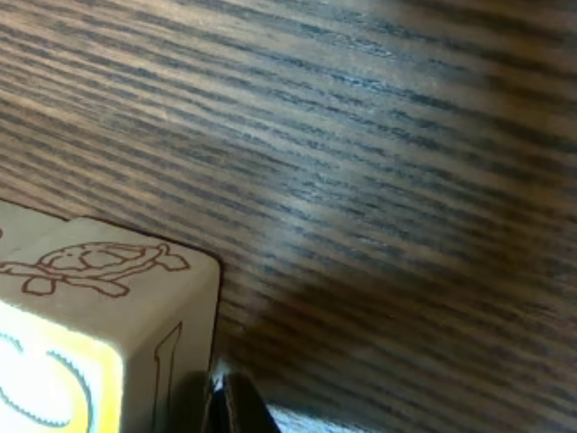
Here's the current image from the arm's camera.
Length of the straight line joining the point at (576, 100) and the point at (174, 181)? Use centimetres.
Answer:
5.9 cm
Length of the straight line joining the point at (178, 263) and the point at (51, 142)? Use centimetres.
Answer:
3.4 cm
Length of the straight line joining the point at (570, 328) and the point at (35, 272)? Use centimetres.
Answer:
7.8 cm
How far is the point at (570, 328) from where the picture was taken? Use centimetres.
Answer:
8.5 cm
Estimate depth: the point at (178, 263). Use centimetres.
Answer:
9.3 cm
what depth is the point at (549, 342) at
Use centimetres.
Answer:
8.6 cm
